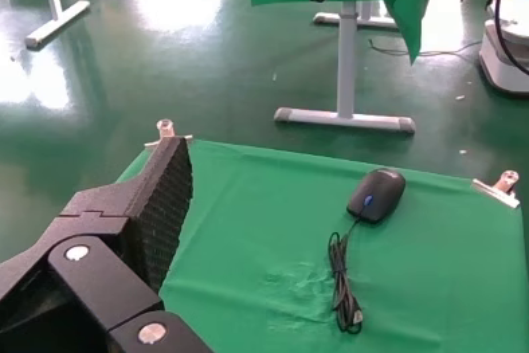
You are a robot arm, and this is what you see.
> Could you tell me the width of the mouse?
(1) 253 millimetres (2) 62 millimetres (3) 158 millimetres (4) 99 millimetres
2
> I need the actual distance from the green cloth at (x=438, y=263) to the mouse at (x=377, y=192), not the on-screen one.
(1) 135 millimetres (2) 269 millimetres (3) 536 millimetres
1
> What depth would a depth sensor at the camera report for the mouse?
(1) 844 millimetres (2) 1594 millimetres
1
